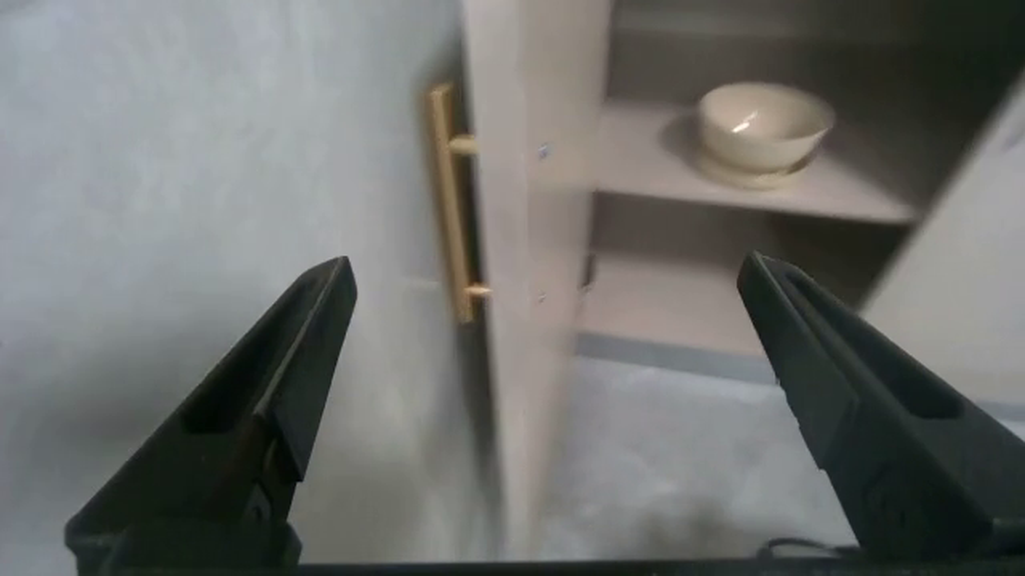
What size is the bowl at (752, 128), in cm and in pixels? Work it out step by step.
Physical span ≈ 14.9 cm
Edge pixels: (700, 128), (830, 128)
Apparent span = 830 - 700 = 130 px
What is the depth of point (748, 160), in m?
0.64
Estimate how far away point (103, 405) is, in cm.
12.5
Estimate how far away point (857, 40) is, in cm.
91.4
